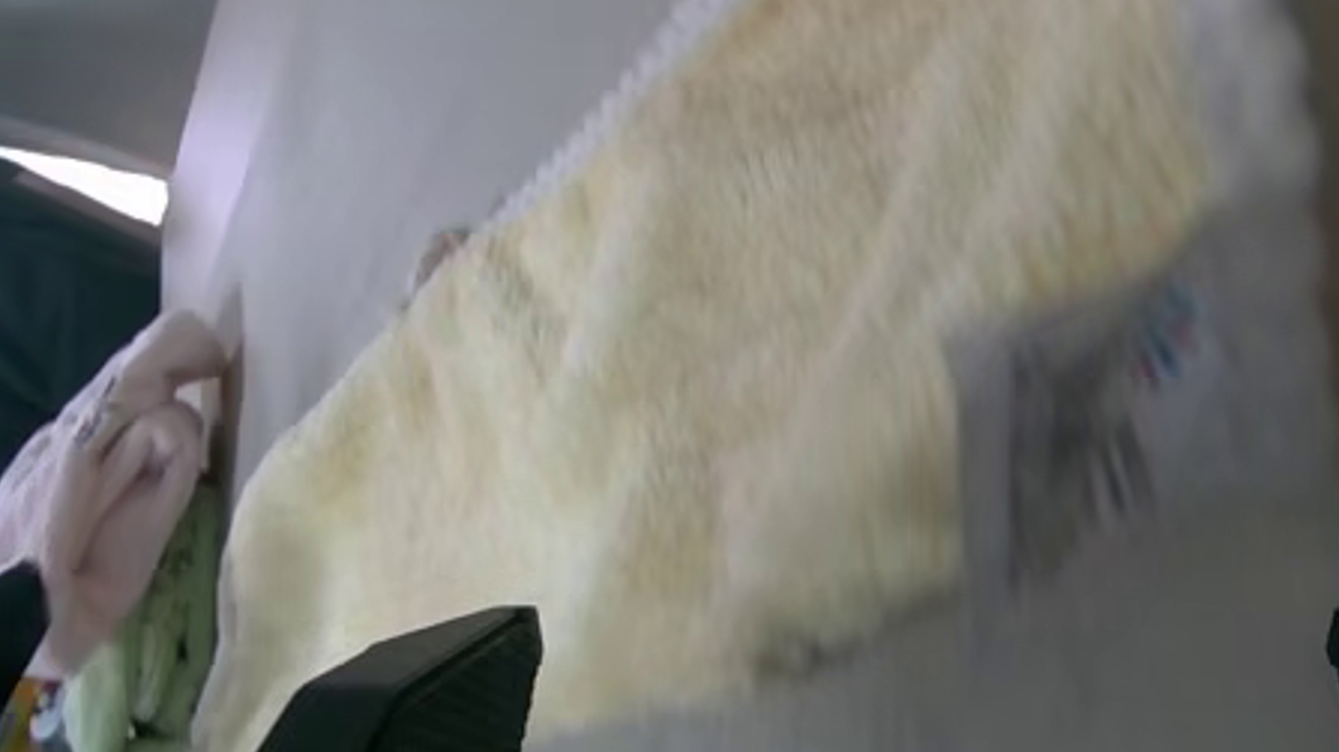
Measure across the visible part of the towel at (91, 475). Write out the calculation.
True size: about 8.0 cm
Opposite edges: (37, 434), (170, 537)
Apparent size = sqrt((170 - 37)^2 + (537 - 434)^2) = 168 px
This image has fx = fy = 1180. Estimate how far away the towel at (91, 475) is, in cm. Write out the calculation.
Distance = focal length * true size / apparent size = 1180 * 8.0 / 168 = 56.2 cm
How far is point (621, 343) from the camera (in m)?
0.183
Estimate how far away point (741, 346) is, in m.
0.162
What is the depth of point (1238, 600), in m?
0.108
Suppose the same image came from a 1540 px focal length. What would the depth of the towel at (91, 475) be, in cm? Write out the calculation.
Distance = focal length * true size / apparent size = 1540 * 8.0 / 168 = 73.3 cm
